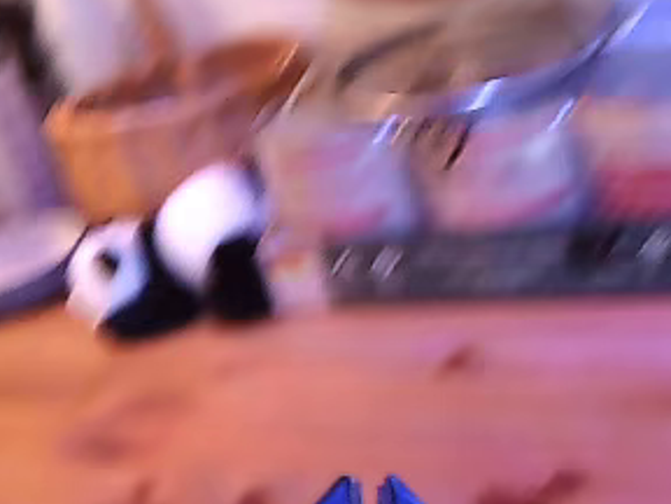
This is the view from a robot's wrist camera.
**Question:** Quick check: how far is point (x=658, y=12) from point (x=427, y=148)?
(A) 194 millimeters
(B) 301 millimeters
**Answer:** A

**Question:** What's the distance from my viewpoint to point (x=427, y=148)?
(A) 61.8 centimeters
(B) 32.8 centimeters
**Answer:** A

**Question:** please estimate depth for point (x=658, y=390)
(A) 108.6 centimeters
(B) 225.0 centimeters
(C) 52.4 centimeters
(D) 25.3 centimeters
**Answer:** C

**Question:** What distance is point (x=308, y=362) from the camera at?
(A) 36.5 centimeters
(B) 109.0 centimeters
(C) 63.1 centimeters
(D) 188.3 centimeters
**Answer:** C

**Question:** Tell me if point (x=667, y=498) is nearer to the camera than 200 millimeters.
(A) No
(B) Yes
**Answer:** A

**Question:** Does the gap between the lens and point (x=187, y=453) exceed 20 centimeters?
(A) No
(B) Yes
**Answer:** B

